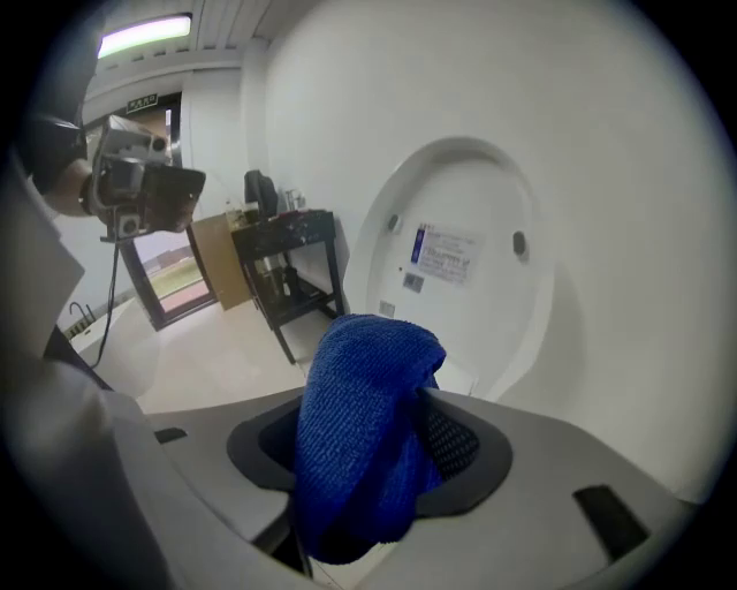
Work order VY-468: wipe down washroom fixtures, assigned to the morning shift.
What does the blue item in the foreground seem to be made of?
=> It seems to be made of soft, textured fabric, like microfibre or towelling.
Tell me the distance between the camera and the surface at [306, 160]. (in m) Just the number.
=> 0.901
Estimate the distance from the camera to the lid near [461, 259]. (in m) Just the number.
=> 0.368
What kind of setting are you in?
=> A white-walled indoor room, like a bathroom
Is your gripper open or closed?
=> Closed on something
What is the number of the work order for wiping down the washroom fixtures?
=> The work order number is VY-468.
Would you say the surface at [411, 349] sits under 0.12 meters away from the camera? Yes or no?
=> yes
The surface at [476, 158] — depth, in m? Just the number.
=> 0.273
